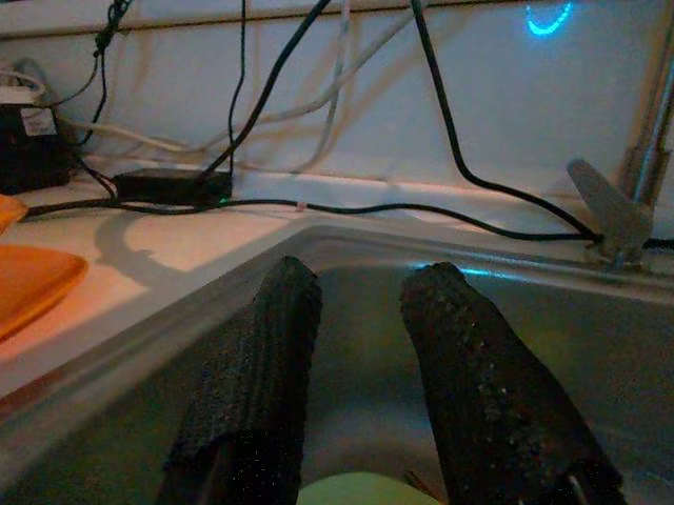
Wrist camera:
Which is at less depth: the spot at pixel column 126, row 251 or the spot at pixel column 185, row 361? the spot at pixel column 185, row 361
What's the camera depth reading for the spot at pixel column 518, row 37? 0.339 metres
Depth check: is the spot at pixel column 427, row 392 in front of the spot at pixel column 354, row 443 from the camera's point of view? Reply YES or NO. YES
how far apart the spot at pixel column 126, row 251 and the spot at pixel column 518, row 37 0.371 metres
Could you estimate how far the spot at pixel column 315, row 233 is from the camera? 0.397 metres
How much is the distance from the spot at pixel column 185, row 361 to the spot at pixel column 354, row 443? 0.178 metres
